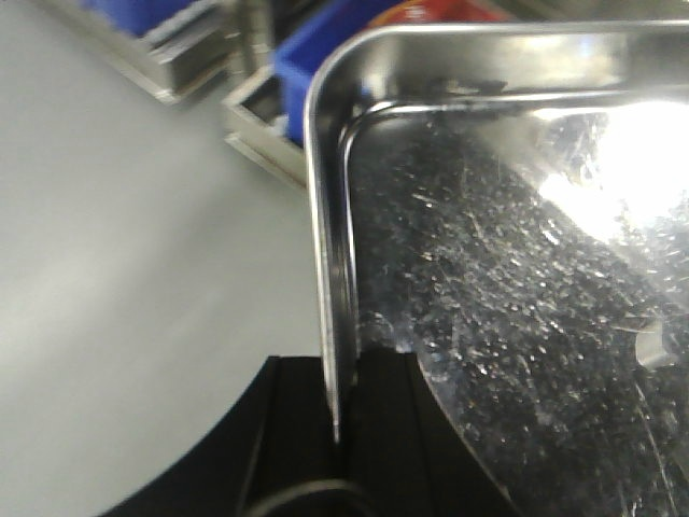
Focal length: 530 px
The depth of pixel (410, 134) is 0.148 m.
The depth of pixel (183, 298) is 0.992 m.
The depth of pixel (556, 295) is 0.135 m.
The depth of pixel (238, 406) is 0.090 m.
The depth of pixel (247, 265) is 1.119 m.
The depth of pixel (364, 183) is 0.142 m.
In this image, the depth of pixel (426, 163) is roughly 0.143 m.
The actual distance between pixel (238, 406) and pixel (183, 298) is close to 0.943 m.
